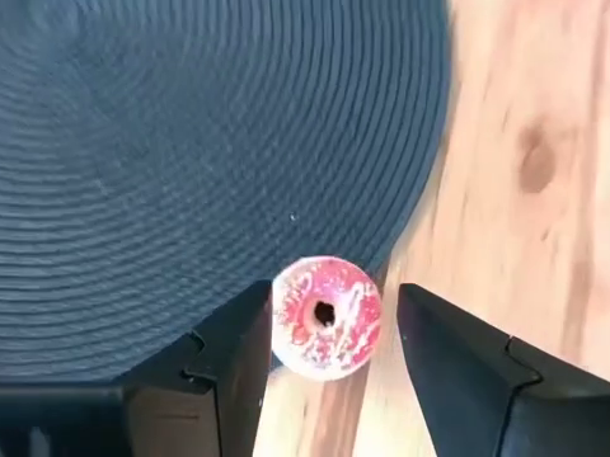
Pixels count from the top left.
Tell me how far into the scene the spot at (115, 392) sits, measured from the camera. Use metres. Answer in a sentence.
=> The camera is separated from the spot at (115, 392) by 0.035 m.
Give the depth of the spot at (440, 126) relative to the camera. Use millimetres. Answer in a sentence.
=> Along the camera's viewing axis, the spot at (440, 126) is 207 mm out.
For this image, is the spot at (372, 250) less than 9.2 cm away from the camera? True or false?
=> false
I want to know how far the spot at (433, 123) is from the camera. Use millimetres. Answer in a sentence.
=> Seen from the camera, the spot at (433, 123) lies at a depth of 207 mm.
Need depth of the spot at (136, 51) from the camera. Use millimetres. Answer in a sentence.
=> The depth of the spot at (136, 51) is 200 mm.
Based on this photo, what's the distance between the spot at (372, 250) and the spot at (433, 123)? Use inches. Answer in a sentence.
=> The spot at (372, 250) and the spot at (433, 123) are 2.9 in apart.
